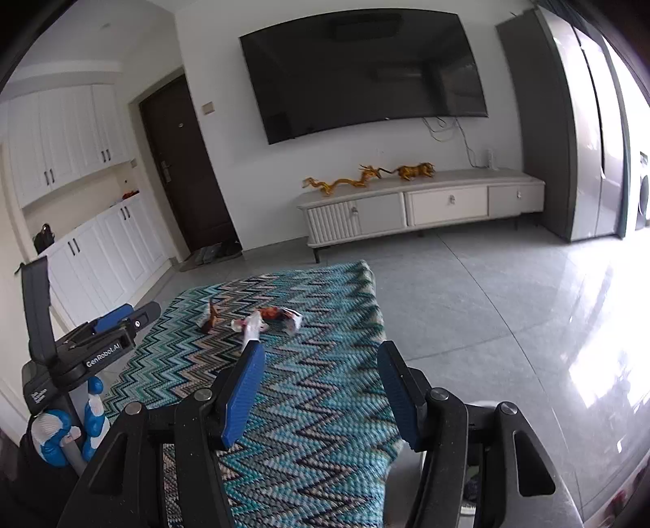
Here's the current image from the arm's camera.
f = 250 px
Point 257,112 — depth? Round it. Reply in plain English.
Around 135 cm.

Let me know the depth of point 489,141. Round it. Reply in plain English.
Around 134 cm.

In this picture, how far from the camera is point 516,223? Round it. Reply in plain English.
143 cm, roughly.

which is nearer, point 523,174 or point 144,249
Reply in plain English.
That's point 523,174.

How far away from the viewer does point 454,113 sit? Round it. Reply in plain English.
Roughly 123 cm.

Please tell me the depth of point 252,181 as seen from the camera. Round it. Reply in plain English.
The camera is 163 cm from point 252,181.

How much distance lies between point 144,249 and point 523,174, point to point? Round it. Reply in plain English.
I get 344 cm.

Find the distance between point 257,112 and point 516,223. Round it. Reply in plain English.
It's about 202 cm.

